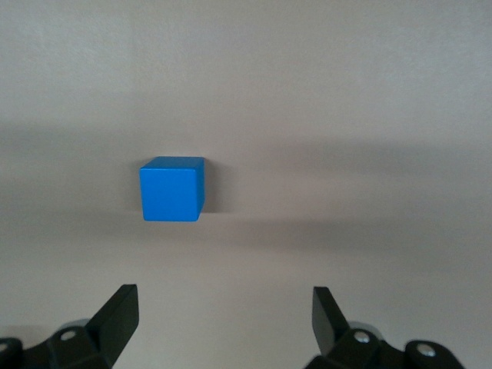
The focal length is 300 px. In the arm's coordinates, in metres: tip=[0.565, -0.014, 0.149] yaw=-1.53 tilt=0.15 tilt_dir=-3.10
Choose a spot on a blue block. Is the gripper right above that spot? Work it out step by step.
Blue block: pixel (172, 190)
Going straight down, the gripper lands at: (235, 203)
Offset right in the picture ≈ -0.053 m
Offset up in the picture ≈ 0.029 m
Picture right, in the arm's axes = (cos(yaw), sin(yaw)) = (cos(-1.53), sin(-1.53)) = (0.041, -0.999)
Picture up, in the arm's axes = (-sin(yaw), cos(yaw)) = (0.999, 0.041)
Move = offset right × picture right + offset up × picture up = -0.053 × (0.041, -0.999) + 0.029 × (0.999, 0.041) = (0.027, 0.054) m
Goal = tip + move = (0.565, -0.014) + (0.027, 0.054) = (0.592, 0.040) m
Distance to move = √(0.027² + 0.054²) = 0.060 m
Lined up (within 0.02 m)? 0.060 ≥ 0.02, so no
